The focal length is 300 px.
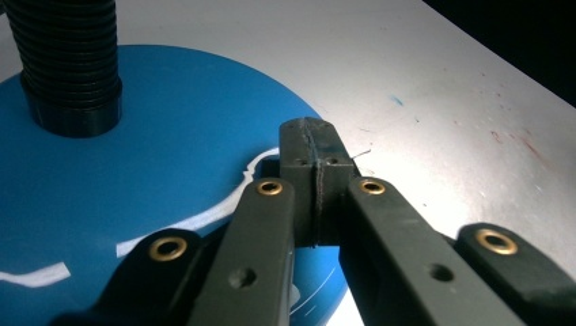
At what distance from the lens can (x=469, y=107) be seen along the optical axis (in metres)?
0.281

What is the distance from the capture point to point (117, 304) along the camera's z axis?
0.152ft

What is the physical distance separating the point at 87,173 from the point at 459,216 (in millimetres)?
189

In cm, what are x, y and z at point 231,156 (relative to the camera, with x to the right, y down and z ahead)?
(-2.1, -0.2, 11.0)

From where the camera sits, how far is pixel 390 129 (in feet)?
0.681

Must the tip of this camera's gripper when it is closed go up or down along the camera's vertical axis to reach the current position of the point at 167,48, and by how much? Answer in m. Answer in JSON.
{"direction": "up", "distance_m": 0.048}

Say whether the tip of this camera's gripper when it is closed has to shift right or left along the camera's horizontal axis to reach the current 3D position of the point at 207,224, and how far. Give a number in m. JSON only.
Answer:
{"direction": "left", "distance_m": 0.030}

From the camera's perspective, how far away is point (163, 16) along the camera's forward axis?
0.190m

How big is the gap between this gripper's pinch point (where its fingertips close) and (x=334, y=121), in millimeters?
89

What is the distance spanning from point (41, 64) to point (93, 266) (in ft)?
0.172

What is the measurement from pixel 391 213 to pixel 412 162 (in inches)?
5.48

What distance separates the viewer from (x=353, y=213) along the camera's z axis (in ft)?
0.240

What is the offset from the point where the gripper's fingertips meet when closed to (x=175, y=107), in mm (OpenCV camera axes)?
(-48, -17, 7)

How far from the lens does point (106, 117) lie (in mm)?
94

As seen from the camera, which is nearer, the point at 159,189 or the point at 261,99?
the point at 159,189

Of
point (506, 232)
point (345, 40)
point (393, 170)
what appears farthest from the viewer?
point (345, 40)

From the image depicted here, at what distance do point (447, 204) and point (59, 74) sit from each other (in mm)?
194

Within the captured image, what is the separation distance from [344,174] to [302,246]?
0.082ft

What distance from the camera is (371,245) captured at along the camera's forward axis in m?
0.063

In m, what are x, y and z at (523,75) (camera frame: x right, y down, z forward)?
(0.343, -0.128, 0.426)

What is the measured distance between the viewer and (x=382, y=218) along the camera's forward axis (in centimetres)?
6.6

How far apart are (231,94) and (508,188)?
0.213 metres

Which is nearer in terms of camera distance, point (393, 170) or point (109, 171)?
point (109, 171)

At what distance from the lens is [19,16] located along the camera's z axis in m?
0.066

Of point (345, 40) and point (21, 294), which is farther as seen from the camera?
point (345, 40)

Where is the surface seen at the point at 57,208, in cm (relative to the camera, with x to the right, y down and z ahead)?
(-6.2, 1.2, 7.8)

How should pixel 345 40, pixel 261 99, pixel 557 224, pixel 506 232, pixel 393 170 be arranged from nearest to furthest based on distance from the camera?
pixel 506 232 < pixel 261 99 < pixel 393 170 < pixel 557 224 < pixel 345 40
